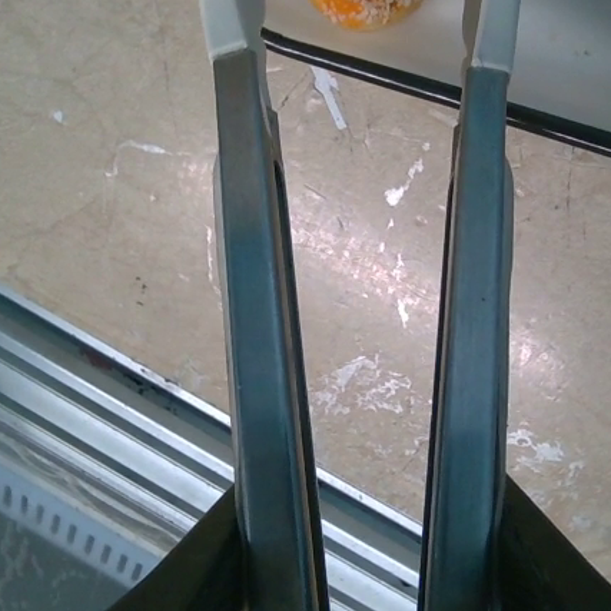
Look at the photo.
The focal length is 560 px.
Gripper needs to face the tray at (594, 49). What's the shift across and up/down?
That's 6.4 centimeters right and 6.4 centimeters up.
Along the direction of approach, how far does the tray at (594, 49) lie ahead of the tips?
10.8 centimeters in the pointing direction.
